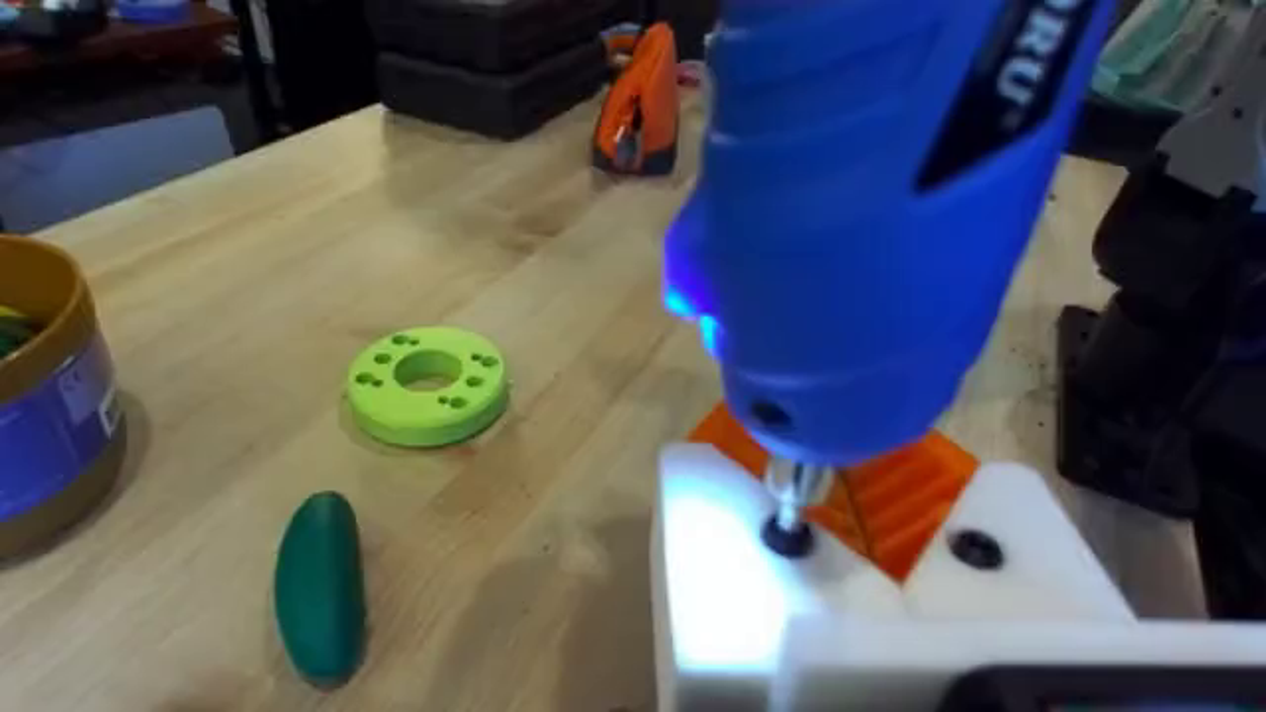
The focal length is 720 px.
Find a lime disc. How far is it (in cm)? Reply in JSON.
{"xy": [428, 382], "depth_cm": 42.7}
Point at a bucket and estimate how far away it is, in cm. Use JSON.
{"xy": [50, 404], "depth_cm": 29.4}
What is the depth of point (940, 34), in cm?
9.6
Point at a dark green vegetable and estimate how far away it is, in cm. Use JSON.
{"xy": [317, 582], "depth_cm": 28.6}
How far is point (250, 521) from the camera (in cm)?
34.3
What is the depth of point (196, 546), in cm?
32.9
